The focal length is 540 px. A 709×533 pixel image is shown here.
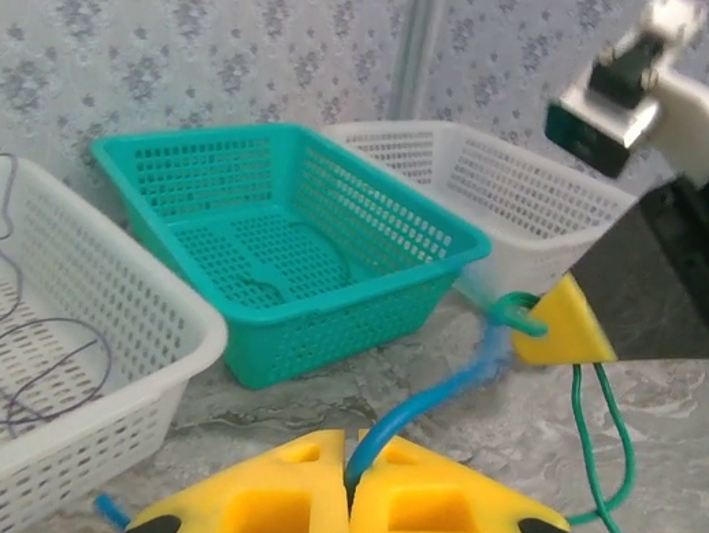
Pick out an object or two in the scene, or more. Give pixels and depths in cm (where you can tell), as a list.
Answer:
- teal plastic basket (348,329): 43.2 cm
- thin blue wire (430,404)

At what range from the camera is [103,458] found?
12.06 inches

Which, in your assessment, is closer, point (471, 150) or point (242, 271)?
point (242, 271)

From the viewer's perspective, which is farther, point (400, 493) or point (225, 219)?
point (225, 219)

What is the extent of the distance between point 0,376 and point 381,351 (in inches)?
11.94

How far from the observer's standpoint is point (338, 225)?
0.625m

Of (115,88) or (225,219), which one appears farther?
(225,219)

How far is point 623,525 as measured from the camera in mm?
370

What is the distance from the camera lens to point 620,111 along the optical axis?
0.215m

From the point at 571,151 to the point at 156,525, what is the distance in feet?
0.785

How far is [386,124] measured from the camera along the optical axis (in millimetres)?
752

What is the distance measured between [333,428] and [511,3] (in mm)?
610

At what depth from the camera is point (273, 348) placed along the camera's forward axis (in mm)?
383

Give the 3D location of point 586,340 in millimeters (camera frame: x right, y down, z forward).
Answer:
(83, 27, 195)

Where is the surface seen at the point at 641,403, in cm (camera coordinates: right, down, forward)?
(25.5, 12.2, 48.2)

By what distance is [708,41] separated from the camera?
0.580 metres

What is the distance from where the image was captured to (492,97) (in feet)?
2.546
